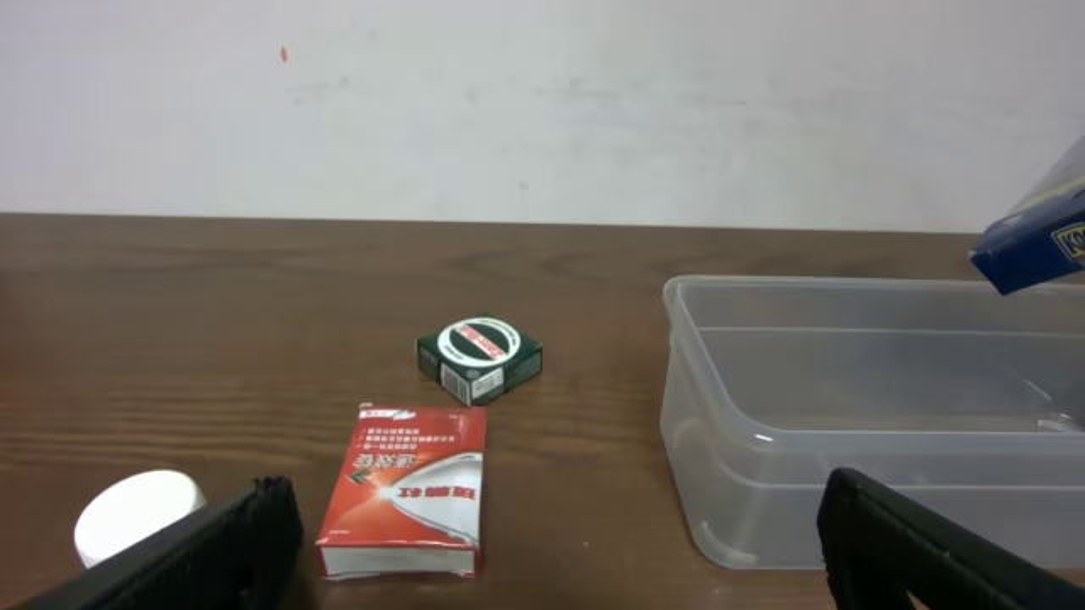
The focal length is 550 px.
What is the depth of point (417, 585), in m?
0.254
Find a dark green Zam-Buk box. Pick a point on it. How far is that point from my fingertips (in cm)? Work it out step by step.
Where the fingertips would meet: pixel (542, 501), depth ≈ 9.5 cm
Dark green Zam-Buk box: pixel (480, 356), depth ≈ 36.3 cm
Ahead = object depth − fingertip depth = 36.3 − 9.5 = 26.8 cm
Right of the fingertips ≈ -4.4 cm
Down from the fingertips ≈ -0.1 cm
Straight-line distance = √(ahead² + right² + down²) = √(26.8² + (-4.4)² + (-0.1)²) = 27.2 cm
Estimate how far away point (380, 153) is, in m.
0.573
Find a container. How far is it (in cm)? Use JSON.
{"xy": [902, 380], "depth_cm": 34.8}
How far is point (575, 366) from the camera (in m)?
0.402
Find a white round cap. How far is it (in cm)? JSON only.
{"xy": [156, 497], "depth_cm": 16.5}
